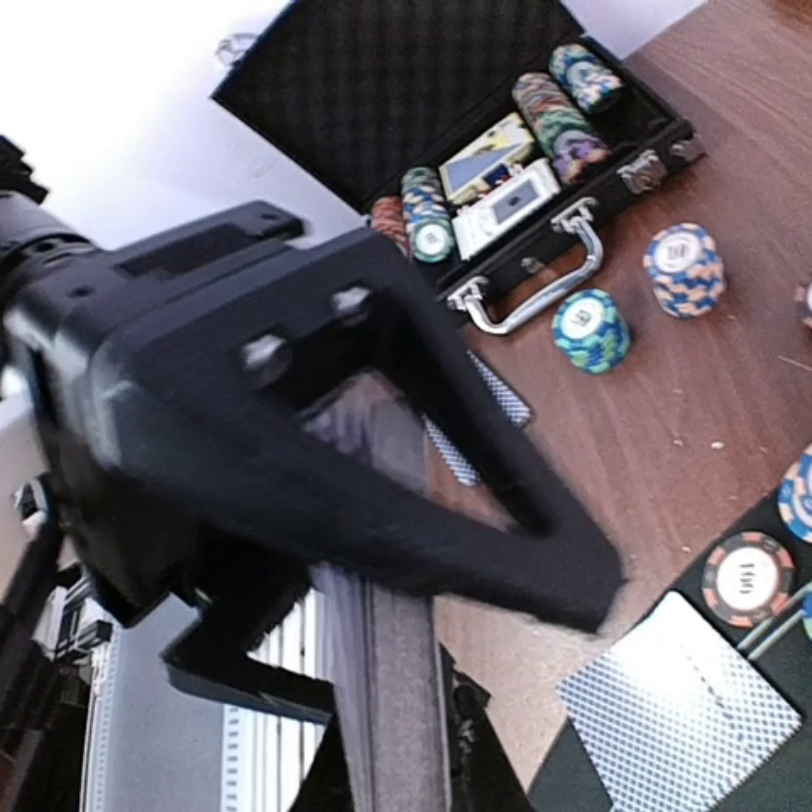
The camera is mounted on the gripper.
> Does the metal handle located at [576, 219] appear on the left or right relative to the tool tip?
right
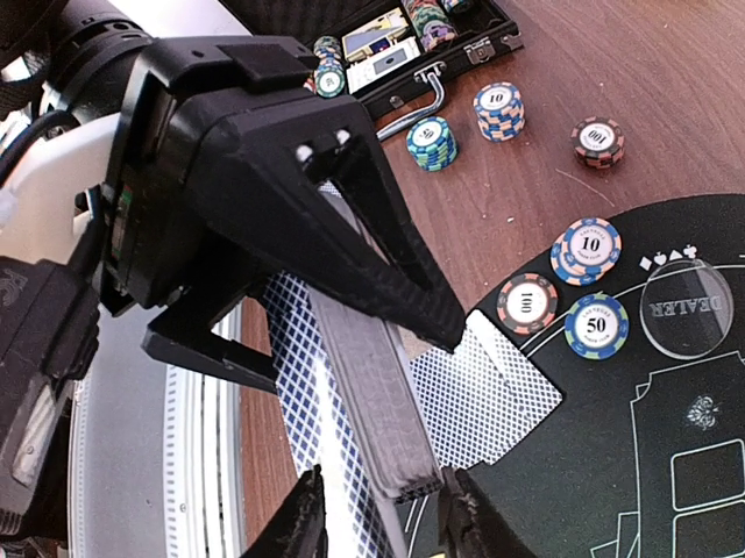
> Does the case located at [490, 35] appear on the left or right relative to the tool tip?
right
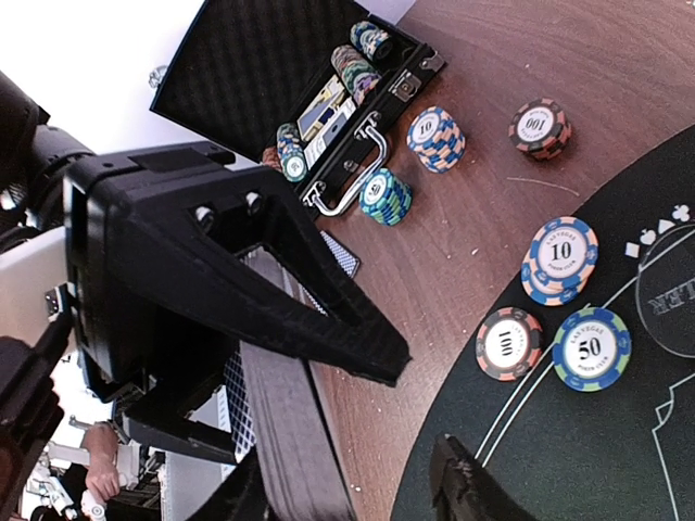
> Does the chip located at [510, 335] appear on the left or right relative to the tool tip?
right
